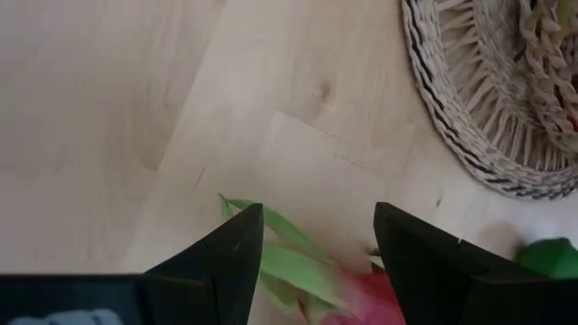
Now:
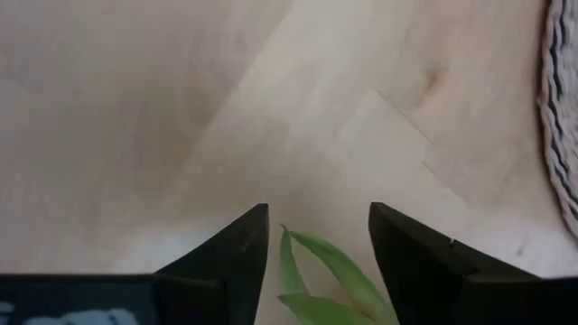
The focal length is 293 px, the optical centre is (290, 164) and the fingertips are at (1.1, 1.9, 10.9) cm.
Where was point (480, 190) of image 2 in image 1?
[390, 164]
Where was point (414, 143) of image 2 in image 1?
[324, 142]
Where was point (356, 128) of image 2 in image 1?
[273, 141]
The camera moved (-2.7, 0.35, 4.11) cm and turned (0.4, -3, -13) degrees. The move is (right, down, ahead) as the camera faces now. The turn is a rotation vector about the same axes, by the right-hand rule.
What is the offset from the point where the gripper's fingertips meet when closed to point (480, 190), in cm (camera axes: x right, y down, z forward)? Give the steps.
Same point in image 1: (390, 164)
Lens distortion: small
With the camera's turn undone = (390, 164) rotated by (-0.4, 3, 13) degrees = (404, 191)
Parallax in x = 404 - 480 = -76 px
Pixels from centre = 404 - 290 = 114 px
Depth = (focal length × move right - pixels from centre × move ahead) / parallax = (293 × (-2.7) - 114 × 4.11) / (-76) = (-791.1 - 468.54) / (-76) = -1259.64 / (-76) = 16.6 cm
Right of the camera = (x - centre x) × depth / focal length = (480 - 290) × 16.6 / 293 = 10.8 cm
Down from the camera = (y - centre y) × depth / focal length = (190 - 164) × 16.6 / 293 = 1.5 cm
From the fingertips = (right, down, depth) - fingertips = (10.8, 1.5, 16.6) - (1.1, 1.9, 10.9) = (9.7, -0.4, 5.7) cm
Would the fingertips close on that exact spot? no
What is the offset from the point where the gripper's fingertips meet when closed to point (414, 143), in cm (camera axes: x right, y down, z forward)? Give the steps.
Same point in image 1: (324, 142)
Lens distortion: small
With the camera's turn undone = (324, 142) rotated by (-0.4, 3, 13) degrees = (343, 154)
Parallax in x = 343 - 414 = -71 px
Pixels from centre = 343 - 290 = 53 px
Depth = (focal length × move right - pixels from centre × move ahead) / parallax = (293 × (-2.7) - 53 × 4.11) / (-71) = (-791.1 - 217.83) / (-71) = -1008.93 / (-71) = 14.2 cm
Right of the camera = (x - centre x) × depth / focal length = (414 - 290) × 14.2 / 293 = 6.0 cm
Down from the camera = (y - centre y) × depth / focal length = (143 - 164) × 14.2 / 293 = -1.0 cm
From the fingertips = (right, down, depth) - fingertips = (6.0, -1.0, 14.2) - (1.1, 1.9, 10.9) = (4.9, -2.9, 3.3) cm
Would the fingertips close on that exact spot? no
